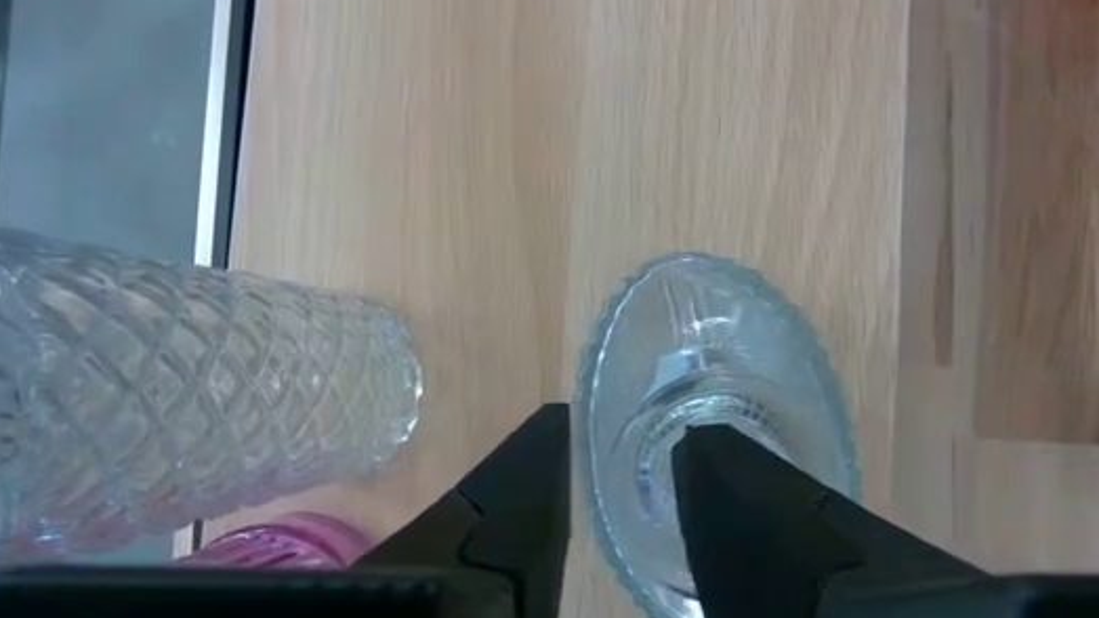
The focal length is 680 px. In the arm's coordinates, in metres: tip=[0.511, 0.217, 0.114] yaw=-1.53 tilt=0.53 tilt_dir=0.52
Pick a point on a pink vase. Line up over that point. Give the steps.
Pink vase: pixel (282, 549)
Where the gripper would land: (681, 419)
Offset right in the image ≈ -0.100 m
Offset up in the image ≈ -0.034 m
Image right, in the arm's axes = (cos(yaw), sin(yaw)) = (cos(-1.53), sin(-1.53)) = (0.041, -0.999)
Image up, in the arm's axes = (-sin(yaw), cos(yaw)) = (0.999, 0.041)
Move = offset right * image right + offset up * image up = -0.100 * (0.041, -0.999) + (-0.034) * (0.999, 0.041) = (-0.038, 0.099) m
Target = tip + move = (0.511, 0.217) + (-0.038, 0.099) = (0.473, 0.316) m
Distance to move = sqrt((-0.038)^2 + 0.099^2) = 0.106 m
Lined up before the move (within 0.02 m)? 0.106 >= 0.02, so no
